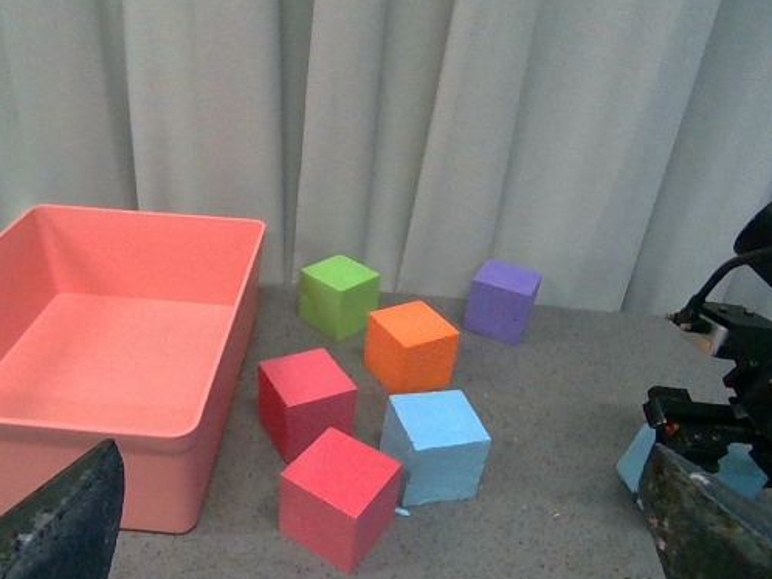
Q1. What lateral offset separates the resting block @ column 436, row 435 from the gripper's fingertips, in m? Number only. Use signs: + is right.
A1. 0.074

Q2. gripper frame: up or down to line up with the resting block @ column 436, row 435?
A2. down

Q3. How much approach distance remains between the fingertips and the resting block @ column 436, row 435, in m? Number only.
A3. 0.272

